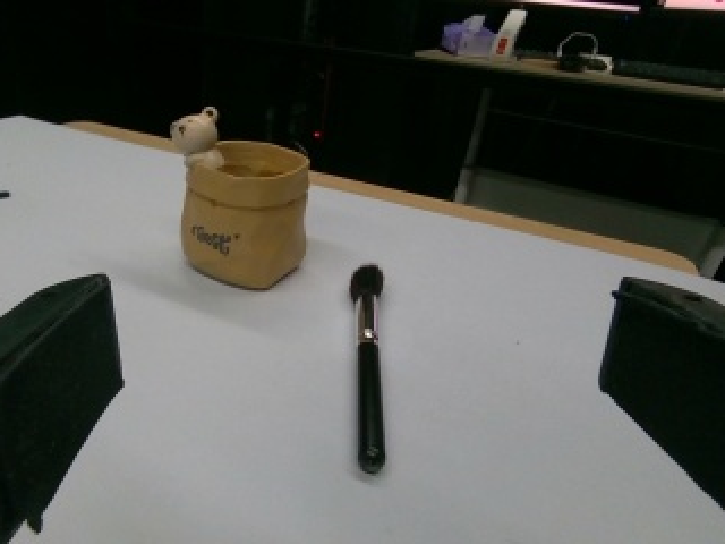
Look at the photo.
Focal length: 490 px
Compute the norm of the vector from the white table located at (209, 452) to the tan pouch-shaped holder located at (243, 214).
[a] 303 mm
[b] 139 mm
b
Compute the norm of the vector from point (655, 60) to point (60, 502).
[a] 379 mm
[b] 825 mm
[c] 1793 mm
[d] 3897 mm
c
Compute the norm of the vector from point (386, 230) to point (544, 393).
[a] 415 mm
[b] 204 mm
b
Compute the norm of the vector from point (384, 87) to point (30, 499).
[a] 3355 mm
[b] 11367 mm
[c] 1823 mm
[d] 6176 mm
c
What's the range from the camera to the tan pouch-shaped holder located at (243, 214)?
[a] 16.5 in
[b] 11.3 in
b
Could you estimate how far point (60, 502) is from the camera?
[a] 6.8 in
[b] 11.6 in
a
